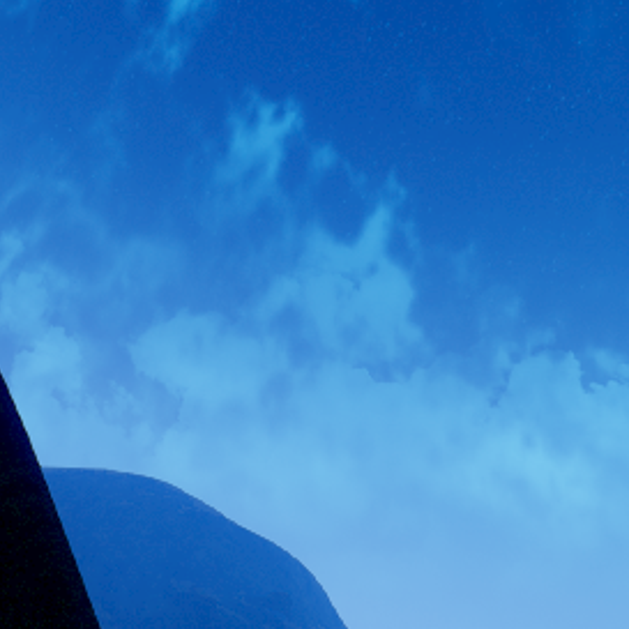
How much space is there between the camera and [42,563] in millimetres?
11127

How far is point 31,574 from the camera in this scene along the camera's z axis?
35.3 feet

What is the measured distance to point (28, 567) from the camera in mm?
10817

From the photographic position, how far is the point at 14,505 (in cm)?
1151
